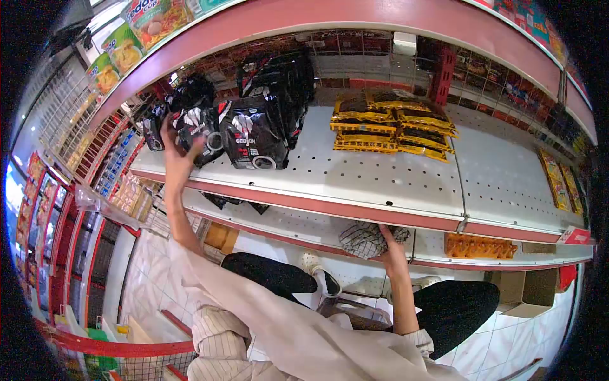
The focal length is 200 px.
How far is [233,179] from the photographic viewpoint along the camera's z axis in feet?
1.03

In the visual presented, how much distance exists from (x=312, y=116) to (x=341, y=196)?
18.5 centimetres

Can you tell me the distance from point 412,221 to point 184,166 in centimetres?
37.7

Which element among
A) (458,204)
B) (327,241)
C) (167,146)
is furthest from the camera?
(327,241)

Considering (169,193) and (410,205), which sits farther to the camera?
(169,193)

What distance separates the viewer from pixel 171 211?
29.4cm

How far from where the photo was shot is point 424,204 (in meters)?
0.23

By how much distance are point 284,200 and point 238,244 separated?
2.578 ft

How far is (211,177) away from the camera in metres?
0.33

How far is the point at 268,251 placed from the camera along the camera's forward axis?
0.91 metres

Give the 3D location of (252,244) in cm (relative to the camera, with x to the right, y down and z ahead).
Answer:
(-26.6, 24.9, 94.1)

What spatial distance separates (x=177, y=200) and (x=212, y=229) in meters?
0.73

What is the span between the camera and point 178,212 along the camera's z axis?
11.92 inches

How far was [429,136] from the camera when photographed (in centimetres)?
23.9

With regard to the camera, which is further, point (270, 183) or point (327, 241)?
point (327, 241)

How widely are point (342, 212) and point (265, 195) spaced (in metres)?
0.12

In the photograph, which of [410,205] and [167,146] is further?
[167,146]

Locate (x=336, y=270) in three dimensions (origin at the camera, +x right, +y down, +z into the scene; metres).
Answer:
(0.141, 0.338, 0.815)

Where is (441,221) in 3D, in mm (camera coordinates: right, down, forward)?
(193, 37, 225)

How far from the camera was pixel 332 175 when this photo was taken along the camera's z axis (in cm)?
28.2

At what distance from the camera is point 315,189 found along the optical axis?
10.93 inches

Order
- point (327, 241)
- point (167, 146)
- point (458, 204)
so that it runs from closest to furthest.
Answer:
point (458, 204) → point (167, 146) → point (327, 241)

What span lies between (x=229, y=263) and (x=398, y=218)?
78.4 centimetres
